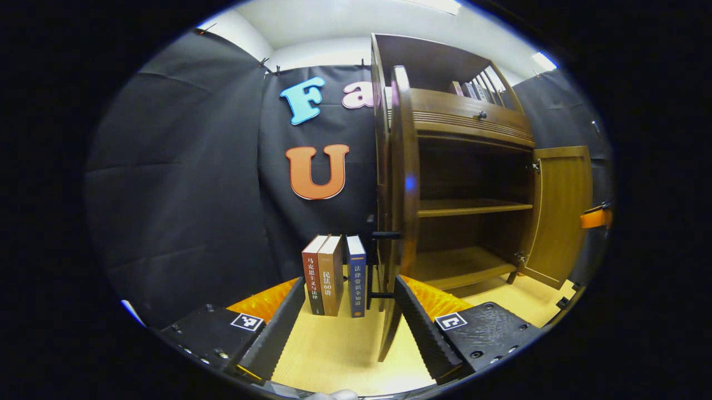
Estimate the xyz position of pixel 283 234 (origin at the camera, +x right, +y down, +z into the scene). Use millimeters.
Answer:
(-368, 195, 885)

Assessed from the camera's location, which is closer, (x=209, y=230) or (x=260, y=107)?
(x=209, y=230)

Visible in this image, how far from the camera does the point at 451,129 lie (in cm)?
36.2

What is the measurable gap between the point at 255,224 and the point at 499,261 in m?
1.086

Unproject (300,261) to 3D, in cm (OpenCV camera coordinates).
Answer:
(-29.4, 37.5, 90.8)

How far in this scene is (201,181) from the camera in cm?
44.6

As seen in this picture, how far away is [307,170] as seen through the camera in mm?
830

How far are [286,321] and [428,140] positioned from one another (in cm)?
51.6

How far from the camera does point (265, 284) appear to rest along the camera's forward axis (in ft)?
2.372

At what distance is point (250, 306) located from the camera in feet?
0.269

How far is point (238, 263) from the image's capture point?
1.953 ft

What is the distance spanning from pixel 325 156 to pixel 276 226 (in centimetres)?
47.9

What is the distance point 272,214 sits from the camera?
85.3 centimetres

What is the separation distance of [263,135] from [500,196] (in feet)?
3.814

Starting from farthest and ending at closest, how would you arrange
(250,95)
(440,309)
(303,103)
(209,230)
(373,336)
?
(303,103)
(250,95)
(209,230)
(373,336)
(440,309)

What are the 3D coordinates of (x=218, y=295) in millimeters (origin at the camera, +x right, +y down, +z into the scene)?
(-525, 414, 449)

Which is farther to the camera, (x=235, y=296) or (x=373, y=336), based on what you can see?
(x=235, y=296)

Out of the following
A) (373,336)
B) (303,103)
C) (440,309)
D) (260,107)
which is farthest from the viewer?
(303,103)

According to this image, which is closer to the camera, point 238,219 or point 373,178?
point 238,219

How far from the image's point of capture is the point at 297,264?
0.905 meters

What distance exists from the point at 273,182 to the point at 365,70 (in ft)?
2.906

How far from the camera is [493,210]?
0.385 metres

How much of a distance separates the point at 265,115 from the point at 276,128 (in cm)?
11.2
